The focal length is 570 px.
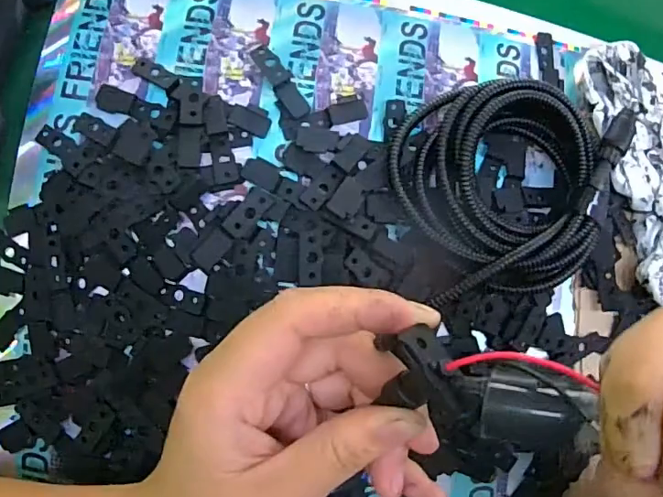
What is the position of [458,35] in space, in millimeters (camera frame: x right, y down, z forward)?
(82, -139, 343)

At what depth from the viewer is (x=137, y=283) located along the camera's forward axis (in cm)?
29.8

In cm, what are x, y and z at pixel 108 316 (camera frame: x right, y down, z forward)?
(-12.3, 4.0, 29.3)

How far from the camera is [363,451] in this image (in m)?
0.17

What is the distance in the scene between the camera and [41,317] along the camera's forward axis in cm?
28.7

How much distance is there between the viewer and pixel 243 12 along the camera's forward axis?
0.32m

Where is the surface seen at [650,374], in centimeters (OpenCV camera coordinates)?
(7.6, 3.3, 12.0)

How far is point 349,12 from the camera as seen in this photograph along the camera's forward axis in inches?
13.06

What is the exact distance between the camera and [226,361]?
0.17 meters

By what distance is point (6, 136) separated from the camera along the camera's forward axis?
11.22 inches

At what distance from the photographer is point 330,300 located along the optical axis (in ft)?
0.55

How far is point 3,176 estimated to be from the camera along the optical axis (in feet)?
0.95
